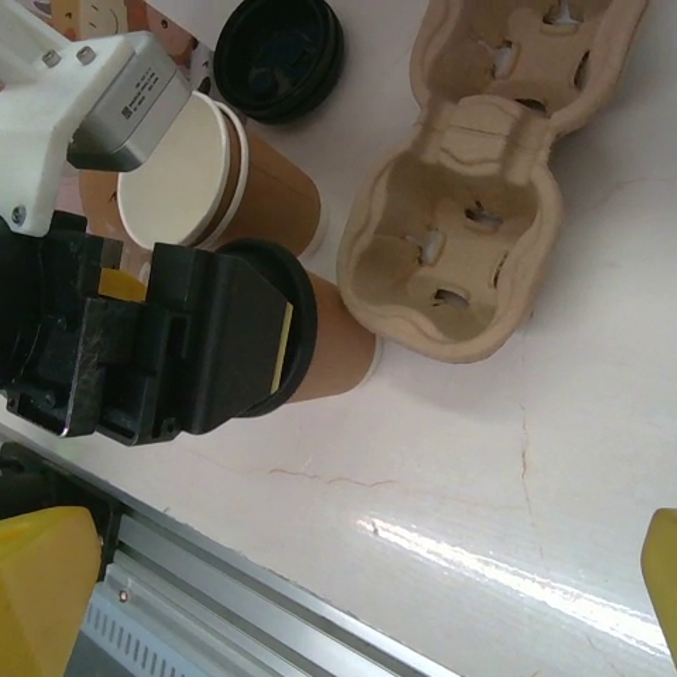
Question: The cup near <213, 186>: offset from the fingertips, in the hand frame? Reply in plain English.
Answer: Measured from the fingertips in the gripper frame, the cup near <213, 186> lies 0.077 m left, 0.016 m up and 0.210 m forward.

Question: If the end effector travels 0.6 m straight along where it's pointed, does it stop short of the black lid near <278, 55>? True or false?
Answer: False

Question: In this wrist-cam shot, is the black lid near <278, 55> on the left or the right side of the fingers? Reply in plain English.
Answer: To line up with the black lid near <278, 55>, the gripper must shift left.

Question: In the wrist image, what vertical offset does the black lid near <278, 55> have from the end effector's pointing axis? Reply in plain English.
Answer: In the gripper's frame, the black lid near <278, 55> sits relative to its pointing line, up or down, at 0.076 m up.

